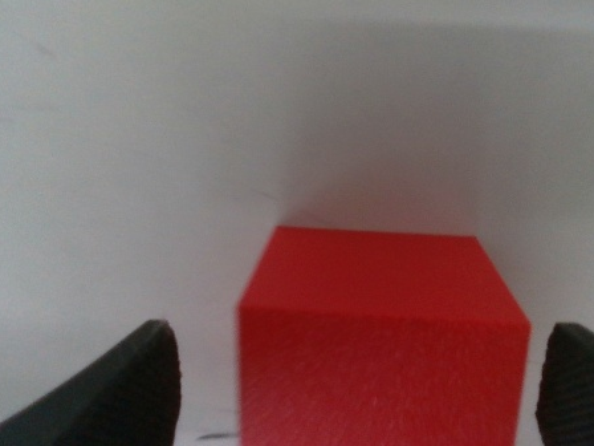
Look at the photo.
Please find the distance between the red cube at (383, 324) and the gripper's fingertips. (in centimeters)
It measures 2.3 cm.

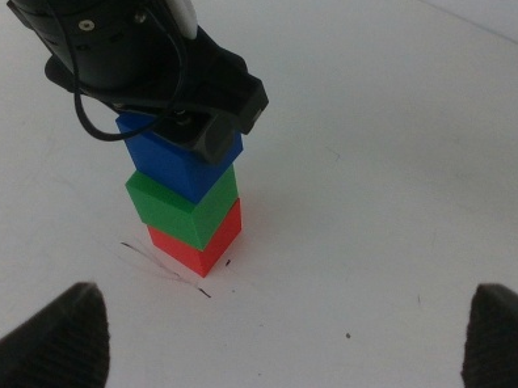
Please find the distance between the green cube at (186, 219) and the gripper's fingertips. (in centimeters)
It measures 26.3 cm.

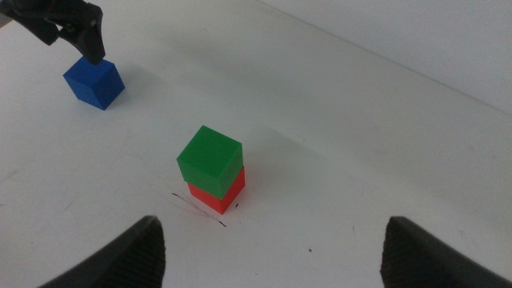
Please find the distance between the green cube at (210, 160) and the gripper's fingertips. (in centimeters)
It measures 26.6 cm.

